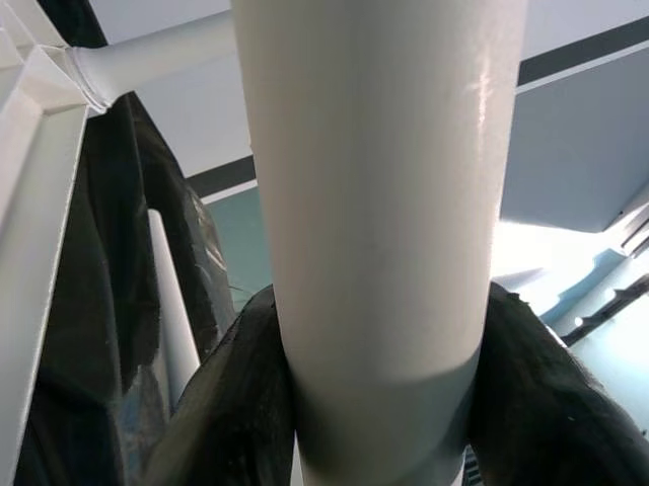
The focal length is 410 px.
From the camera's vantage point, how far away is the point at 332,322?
6.0cm

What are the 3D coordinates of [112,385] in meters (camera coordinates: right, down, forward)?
(-0.115, 0.075, 0.218)

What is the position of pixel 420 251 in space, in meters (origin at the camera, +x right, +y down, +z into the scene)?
(0.012, 0.001, 0.057)

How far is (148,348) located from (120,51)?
0.772 feet

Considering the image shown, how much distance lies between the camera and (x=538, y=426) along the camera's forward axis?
5.8 centimetres

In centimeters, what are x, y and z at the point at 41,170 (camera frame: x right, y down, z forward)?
(-16.3, -4.1, 23.2)

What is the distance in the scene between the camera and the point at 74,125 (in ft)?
0.91

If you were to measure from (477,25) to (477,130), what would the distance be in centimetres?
1.3

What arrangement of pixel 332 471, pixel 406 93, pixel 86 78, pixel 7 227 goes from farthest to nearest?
pixel 86 78 > pixel 7 227 > pixel 332 471 > pixel 406 93

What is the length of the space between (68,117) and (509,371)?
0.31 meters

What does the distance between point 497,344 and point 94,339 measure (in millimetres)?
220

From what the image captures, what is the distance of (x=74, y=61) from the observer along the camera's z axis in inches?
12.22

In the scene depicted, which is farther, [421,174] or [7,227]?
[7,227]

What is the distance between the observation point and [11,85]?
231 millimetres

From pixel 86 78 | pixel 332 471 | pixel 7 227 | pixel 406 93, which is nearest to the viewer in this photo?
pixel 406 93

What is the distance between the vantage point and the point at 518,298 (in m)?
0.07

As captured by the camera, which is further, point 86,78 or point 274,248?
point 86,78

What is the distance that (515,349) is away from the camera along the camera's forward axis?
0.211ft

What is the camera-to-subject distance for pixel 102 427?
0.641ft

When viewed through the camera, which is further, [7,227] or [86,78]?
[86,78]

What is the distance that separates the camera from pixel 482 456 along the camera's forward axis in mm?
70

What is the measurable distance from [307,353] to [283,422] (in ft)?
0.04

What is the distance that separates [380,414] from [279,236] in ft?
0.10
